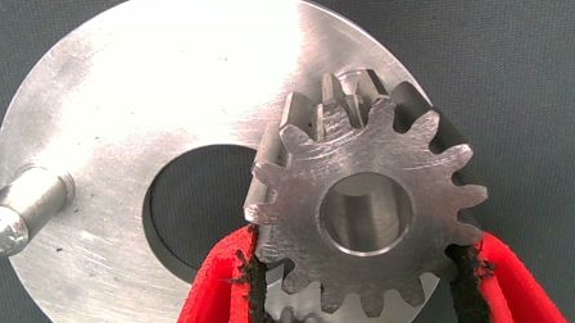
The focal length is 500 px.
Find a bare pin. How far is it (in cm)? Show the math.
Location: (16, 210)
Edges: (2, 189), (40, 227)
Apparent span = √((40 − 2)² + (227 − 189)²) = 54 px
Physical span ≈ 1.3 cm
Depth = focal length × physical span / apparent span = 500 × 1.3 / 54 = 12.0 cm
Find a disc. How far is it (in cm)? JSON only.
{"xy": [130, 127], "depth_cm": 13.6}
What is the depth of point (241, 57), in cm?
13.1
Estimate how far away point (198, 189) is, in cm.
15.0
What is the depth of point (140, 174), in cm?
14.1
